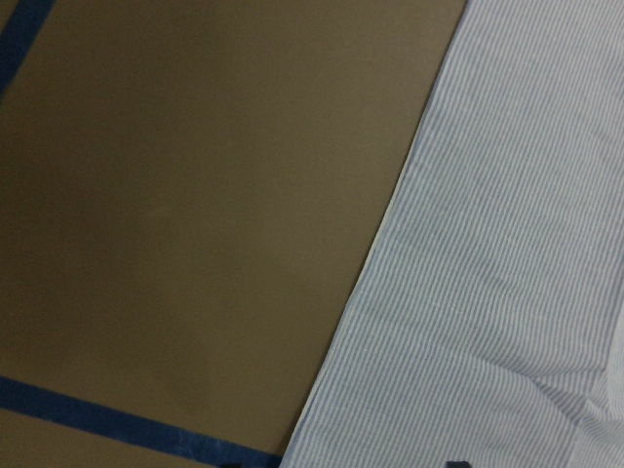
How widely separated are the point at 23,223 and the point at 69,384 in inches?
2.30

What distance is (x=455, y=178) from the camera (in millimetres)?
206

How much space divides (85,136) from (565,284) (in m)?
0.223

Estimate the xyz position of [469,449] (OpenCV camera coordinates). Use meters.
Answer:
(0.071, 0.096, 0.203)

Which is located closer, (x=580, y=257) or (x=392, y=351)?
(x=392, y=351)

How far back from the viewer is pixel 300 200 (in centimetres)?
18.6

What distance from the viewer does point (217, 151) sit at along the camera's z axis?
176 mm

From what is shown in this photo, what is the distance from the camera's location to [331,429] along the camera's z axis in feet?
0.607

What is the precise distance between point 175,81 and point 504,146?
15.0 centimetres

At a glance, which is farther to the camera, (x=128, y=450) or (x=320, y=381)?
(x=320, y=381)

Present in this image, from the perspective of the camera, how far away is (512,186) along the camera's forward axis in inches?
8.49

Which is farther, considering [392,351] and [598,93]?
[598,93]

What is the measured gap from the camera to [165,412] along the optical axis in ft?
0.552

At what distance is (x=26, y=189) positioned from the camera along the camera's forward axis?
0.513 feet

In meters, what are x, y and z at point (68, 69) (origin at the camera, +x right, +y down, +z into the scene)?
(-0.087, -0.059, 0.161)

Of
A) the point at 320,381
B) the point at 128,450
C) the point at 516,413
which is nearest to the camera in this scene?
the point at 128,450

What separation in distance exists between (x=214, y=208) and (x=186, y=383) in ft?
0.221

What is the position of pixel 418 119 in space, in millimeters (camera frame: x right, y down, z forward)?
(48, -52, 203)

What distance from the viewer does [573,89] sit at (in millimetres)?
229

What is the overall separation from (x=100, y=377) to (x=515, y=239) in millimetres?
186

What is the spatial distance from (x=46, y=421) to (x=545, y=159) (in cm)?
23.9

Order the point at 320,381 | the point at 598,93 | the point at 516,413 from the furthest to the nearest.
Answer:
the point at 598,93 → the point at 516,413 → the point at 320,381

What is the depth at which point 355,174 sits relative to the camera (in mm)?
193
